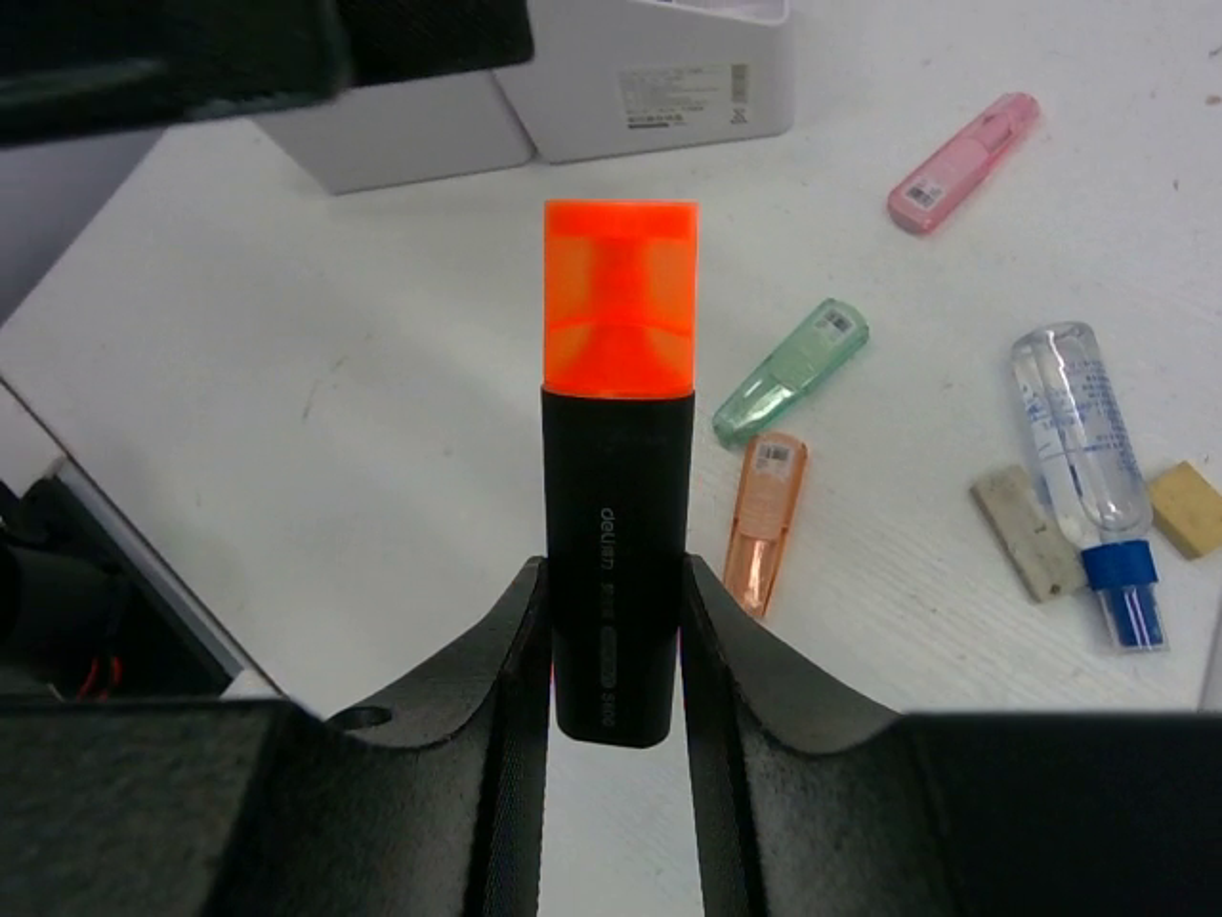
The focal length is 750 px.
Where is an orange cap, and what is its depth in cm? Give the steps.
Pixel: (617, 256)
Edges: (617, 396), (621, 203)
Apparent span = √((621 - 617)² + (396 - 203)²) = 193 px
Physical span ≈ 3.0 cm
Depth = focal length × physical span / apparent span = 750 × 3.0 / 193 = 11.7 cm
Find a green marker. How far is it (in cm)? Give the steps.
Pixel: (833, 333)
Edges: (722, 443), (855, 309)
Apparent span = √((855 - 722)² + (443 - 309)²) = 189 px
Physical span ≈ 8.6 cm
Depth = focal length × physical span / apparent span = 750 × 8.6 / 189 = 34.1 cm
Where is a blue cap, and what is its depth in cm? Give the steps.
Pixel: (1121, 574)
Edges: (1113, 544), (1139, 648)
Apparent span = √((1139 - 1113)² + (648 - 544)²) = 107 px
Physical span ≈ 3.8 cm
Depth = focal length × physical span / apparent span = 750 × 3.8 / 107 = 26.6 cm
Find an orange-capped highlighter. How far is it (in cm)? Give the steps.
Pixel: (774, 463)
Edges: (735, 517), (789, 530)
Apparent span = √((789 - 735)² + (530 - 517)²) = 56 px
Physical span ≈ 2.4 cm
Depth = focal length × physical span / apparent span = 750 × 2.4 / 56 = 32.1 cm
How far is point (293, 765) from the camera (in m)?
0.038
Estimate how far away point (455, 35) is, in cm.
13.5
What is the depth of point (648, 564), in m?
0.135
